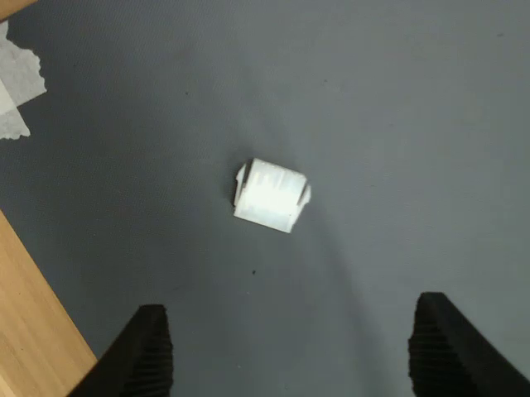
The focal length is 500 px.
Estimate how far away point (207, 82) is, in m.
0.204
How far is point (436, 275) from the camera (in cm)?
22.3
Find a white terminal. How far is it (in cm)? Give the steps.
Position in the image: (270, 195)
Opposite edges: (236, 184), (304, 206)
Apparent size = sqrt((304 - 236)**2 + (206 - 184)**2) = 71 px
Actual size ~ 3.0 cm
Distance from the camera = focal length * actual size / apparent size = 500 * 3.0 / 71 = 21.1 cm
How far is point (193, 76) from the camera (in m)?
0.204
